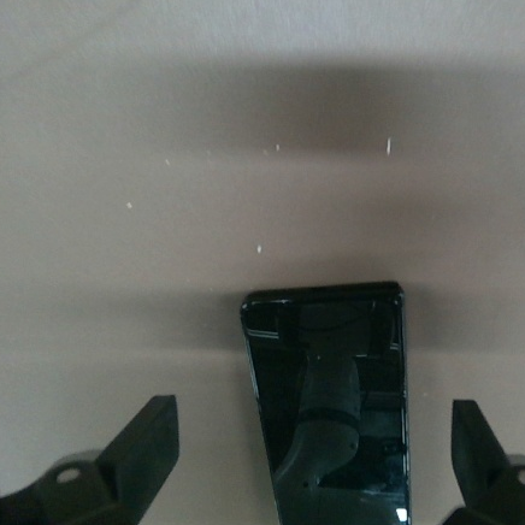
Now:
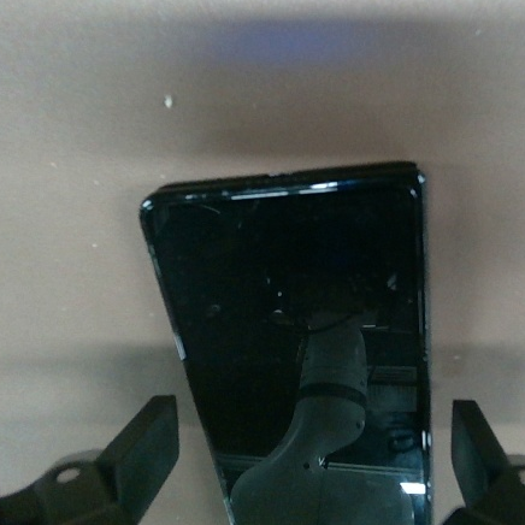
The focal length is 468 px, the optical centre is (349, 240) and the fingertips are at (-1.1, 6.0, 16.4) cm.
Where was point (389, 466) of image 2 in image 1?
[376, 487]
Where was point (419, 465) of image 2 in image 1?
[402, 488]
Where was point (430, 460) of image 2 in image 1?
[409, 485]
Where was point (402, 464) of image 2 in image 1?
[388, 484]
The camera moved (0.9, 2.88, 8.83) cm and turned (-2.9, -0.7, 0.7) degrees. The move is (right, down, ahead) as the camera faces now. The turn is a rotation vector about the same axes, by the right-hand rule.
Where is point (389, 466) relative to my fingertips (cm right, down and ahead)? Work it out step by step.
Same point in image 1: (376, 487)
Lens distortion: small
Without the rotation = (376, 487) rotated by (2.9, 0.7, -0.7) degrees = (384, 457)
Parallax in y = 457 − 466 = -9 px, too small to triangulate
Depth ≈ 14.5 cm
Right of the camera = (x − centre x) × depth ÷ focal length = (389 − 349) × 14.5 ÷ 468 = 1.2 cm
Down from the camera = (y − centre y) × depth ÷ focal length = (466 − 240) × 14.5 ÷ 468 = 7.0 cm
From the fingertips = (right, down, depth) − fingertips = (1.2, 7.0, 14.5) − (-1.1, 6.0, 16.4) = (2.3, 1.0, -1.9) cm
Is that point where the fingertips would close? maybe
